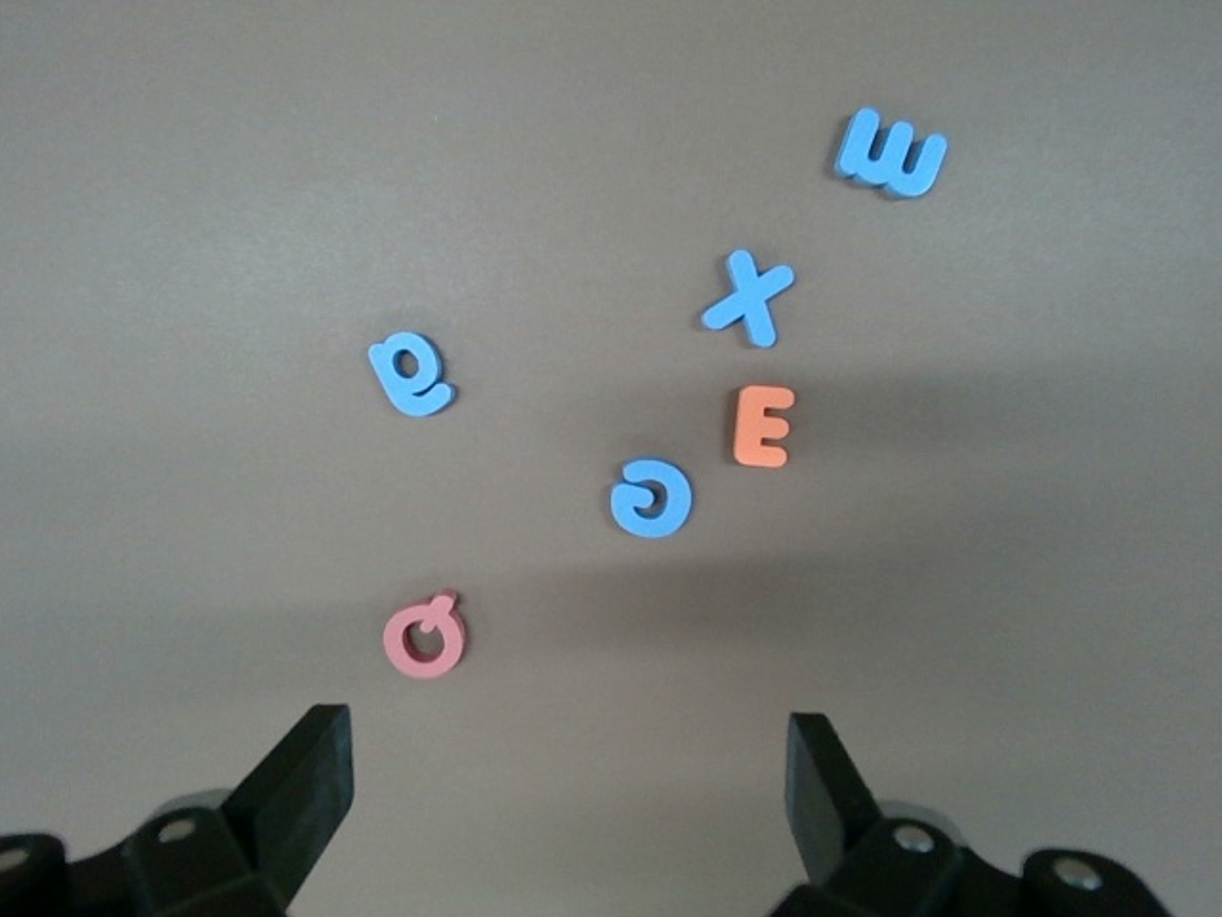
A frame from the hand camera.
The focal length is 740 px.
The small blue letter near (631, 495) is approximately 3.2 cm in width.
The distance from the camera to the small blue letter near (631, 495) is 29.8 cm.
